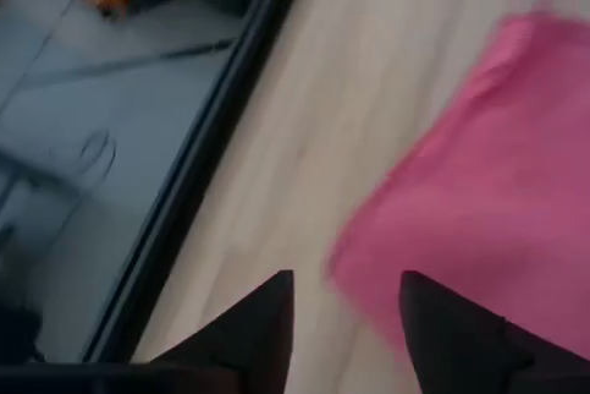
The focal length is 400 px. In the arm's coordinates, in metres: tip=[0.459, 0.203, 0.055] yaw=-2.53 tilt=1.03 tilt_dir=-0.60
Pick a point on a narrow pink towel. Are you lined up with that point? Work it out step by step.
Narrow pink towel: pixel (540, 203)
Where the gripper would land if it went straight down: (419, 341)
Error right in the picture ≈ 0.054 m
Error up in the picture ≈ 0.040 m
Picture right, in the arm's axes = (cos(yaw), sin(yaw)) = (cos(-2.53), sin(-2.53)) = (-0.819, -0.574)
Picture up, in the arm's axes = (-sin(yaw), cos(yaw)) = (0.574, -0.819)
Move = error right × picture right + error up × picture up = 0.054 × (-0.819, -0.574) + 0.040 × (0.574, -0.819) = (-0.021, -0.064) m
New position = tip + move = (0.459, 0.203) + (-0.021, -0.064) = (0.438, 0.139) m
Length of the move = √((-0.021)² + (-0.064)²) = 0.067 m
Lined up (within 0.02 m)? 0.067 ≥ 0.02, so no
